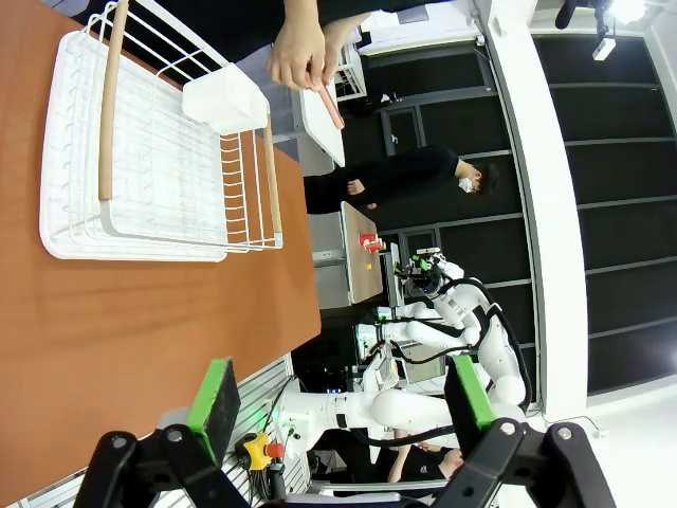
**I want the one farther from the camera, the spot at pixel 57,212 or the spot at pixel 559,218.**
the spot at pixel 559,218

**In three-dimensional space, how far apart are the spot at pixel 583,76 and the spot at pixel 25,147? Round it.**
approximately 467 centimetres

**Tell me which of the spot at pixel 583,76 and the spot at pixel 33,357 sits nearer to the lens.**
the spot at pixel 33,357

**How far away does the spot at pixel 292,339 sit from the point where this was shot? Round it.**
approximately 104 centimetres

